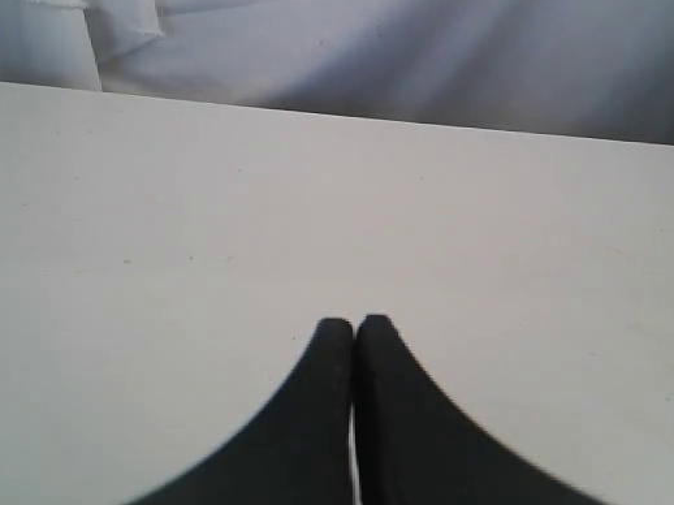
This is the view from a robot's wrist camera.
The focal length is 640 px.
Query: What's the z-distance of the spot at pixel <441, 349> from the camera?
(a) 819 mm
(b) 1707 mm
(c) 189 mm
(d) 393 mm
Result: d
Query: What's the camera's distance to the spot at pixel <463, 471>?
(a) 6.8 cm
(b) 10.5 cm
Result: a
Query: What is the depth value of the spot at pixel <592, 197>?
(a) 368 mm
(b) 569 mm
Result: b
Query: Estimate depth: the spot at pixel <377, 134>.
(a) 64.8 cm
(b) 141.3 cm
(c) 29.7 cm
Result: a
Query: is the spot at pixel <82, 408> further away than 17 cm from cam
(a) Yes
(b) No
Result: a
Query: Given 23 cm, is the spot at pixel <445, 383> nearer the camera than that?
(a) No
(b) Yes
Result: a
